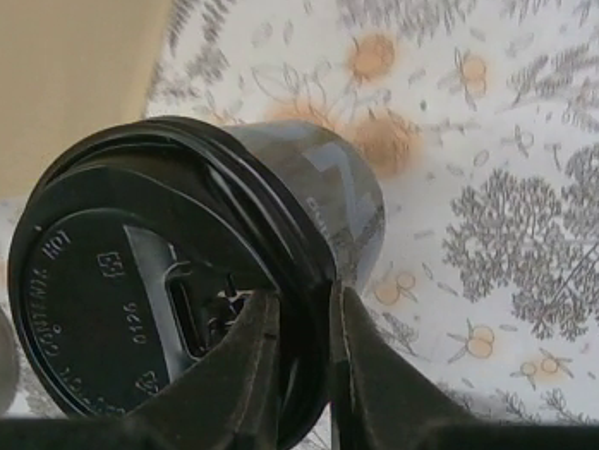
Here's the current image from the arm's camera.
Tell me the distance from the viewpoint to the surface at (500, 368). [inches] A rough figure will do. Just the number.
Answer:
12
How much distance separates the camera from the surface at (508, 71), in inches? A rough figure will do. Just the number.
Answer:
11
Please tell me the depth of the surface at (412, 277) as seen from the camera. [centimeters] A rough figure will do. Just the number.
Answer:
31
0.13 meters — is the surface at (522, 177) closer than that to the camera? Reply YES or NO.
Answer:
NO
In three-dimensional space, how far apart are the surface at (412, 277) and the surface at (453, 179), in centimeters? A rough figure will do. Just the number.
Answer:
5
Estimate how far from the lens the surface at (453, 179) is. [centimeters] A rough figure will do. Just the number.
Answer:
29
